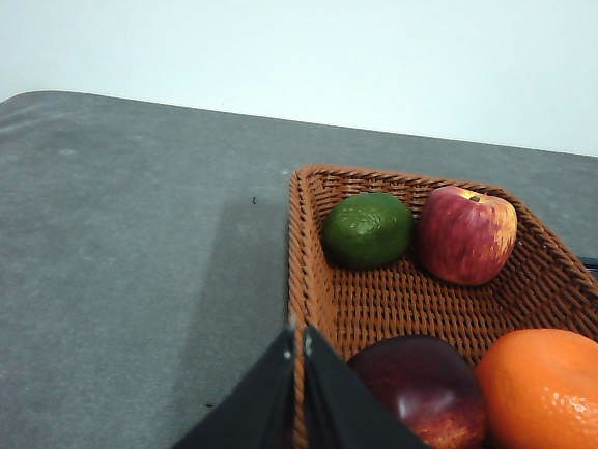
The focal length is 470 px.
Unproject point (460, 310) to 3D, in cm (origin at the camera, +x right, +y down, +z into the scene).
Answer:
(11.8, 6.3, 34.4)

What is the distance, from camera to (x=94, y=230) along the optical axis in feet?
1.297

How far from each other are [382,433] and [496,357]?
0.184m

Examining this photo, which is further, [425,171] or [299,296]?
[425,171]

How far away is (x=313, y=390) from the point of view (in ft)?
0.310

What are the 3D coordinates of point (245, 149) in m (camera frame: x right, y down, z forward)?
(-0.069, -0.095, 0.603)

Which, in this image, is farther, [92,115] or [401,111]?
[401,111]

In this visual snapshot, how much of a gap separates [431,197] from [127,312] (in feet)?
0.770

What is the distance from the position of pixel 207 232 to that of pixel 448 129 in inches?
18.76

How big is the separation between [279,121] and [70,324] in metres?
0.494

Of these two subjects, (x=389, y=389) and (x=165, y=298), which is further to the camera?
(x=165, y=298)

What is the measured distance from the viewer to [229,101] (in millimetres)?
716

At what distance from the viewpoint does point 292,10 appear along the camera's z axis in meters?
0.653

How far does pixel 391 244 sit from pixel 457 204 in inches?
2.18

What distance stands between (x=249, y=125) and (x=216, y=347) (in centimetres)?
44.9

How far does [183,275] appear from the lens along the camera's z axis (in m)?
0.357

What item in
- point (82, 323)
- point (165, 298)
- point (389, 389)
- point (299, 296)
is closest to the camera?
point (389, 389)

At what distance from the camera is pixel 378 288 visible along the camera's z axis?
14.04 inches

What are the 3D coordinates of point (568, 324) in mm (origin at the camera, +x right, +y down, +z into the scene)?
(170, 63, 297)

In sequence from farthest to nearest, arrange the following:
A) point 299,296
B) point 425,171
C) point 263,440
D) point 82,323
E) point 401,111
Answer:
point 401,111
point 425,171
point 82,323
point 299,296
point 263,440

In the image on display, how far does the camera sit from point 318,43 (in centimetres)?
67.4

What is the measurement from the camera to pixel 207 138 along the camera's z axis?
621 millimetres

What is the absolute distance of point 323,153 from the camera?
0.622m
